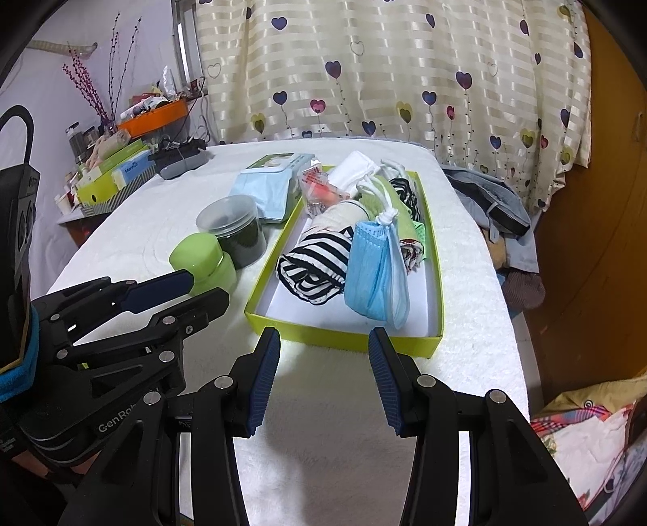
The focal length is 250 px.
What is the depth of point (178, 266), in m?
0.20
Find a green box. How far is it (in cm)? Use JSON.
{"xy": [414, 346], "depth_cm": 16.5}
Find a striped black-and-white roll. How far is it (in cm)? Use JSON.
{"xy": [311, 271], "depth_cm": 20.3}
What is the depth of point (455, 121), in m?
0.63
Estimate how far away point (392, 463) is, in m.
0.12
